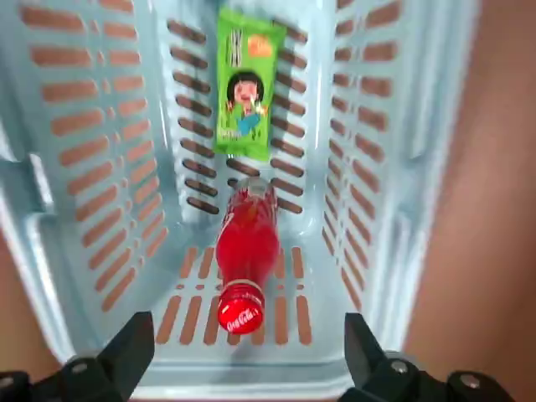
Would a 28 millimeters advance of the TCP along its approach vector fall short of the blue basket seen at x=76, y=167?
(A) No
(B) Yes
B

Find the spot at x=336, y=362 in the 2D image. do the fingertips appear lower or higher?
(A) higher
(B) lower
A

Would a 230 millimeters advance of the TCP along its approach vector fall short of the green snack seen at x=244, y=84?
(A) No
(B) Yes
A

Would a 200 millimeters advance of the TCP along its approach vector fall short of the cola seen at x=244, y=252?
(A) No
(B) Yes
A

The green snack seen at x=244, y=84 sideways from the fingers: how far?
left by 1.3 centimeters

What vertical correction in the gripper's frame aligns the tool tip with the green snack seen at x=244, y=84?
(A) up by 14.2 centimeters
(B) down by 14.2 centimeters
A

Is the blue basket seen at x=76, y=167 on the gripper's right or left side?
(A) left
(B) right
A

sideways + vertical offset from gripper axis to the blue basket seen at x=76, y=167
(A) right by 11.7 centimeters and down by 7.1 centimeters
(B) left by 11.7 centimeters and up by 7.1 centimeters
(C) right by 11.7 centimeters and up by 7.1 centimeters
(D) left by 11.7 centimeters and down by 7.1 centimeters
B

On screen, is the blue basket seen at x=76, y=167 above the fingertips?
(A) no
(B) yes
B

